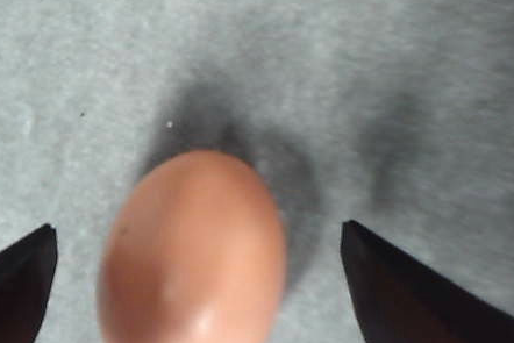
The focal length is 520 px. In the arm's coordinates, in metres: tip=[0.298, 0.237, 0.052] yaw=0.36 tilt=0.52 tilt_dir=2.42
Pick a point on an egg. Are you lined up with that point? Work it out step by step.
Egg: at (192, 272)
Where the gripper would land: (203, 239)
Offset right in the image ≈ 0.001 m
Offset up in the image ≈ -0.005 m
Image right, in the arm's axes = (cos(yaw), sin(yaw)) = (cos(0.36), sin(0.36)) = (0.936, 0.352)
Image up, in the arm's axes = (-sin(yaw), cos(yaw)) = (-0.352, 0.936)
Move = offset right * image right + offset up * image up = 0.001 * (0.936, 0.352) + (-0.005) * (-0.352, 0.936) = (0.003, -0.004) m
Goal = tip + move = (0.298, 0.237) + (0.003, -0.004) = (0.301, 0.233) m
Length of the move = sqrt(0.003^2 + (-0.004)^2) = 0.005 m
Lined up (within 0.02 m)? 0.005 < 0.02, so yes
